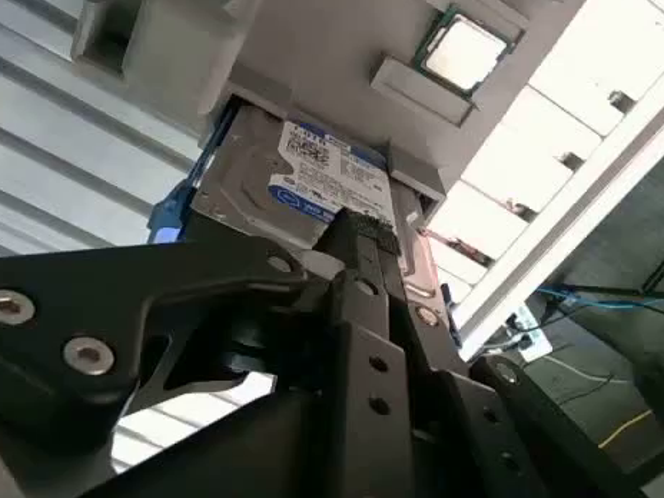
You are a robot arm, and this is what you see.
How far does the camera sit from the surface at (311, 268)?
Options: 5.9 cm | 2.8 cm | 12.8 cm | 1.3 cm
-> 12.8 cm
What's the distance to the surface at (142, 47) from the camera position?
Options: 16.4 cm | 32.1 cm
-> 16.4 cm
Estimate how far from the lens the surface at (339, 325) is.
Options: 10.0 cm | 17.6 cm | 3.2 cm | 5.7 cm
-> 10.0 cm
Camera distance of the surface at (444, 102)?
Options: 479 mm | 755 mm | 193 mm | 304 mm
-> 304 mm
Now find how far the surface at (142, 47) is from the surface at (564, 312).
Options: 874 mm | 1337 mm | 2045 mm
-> 1337 mm
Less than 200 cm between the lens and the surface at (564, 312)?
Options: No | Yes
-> Yes
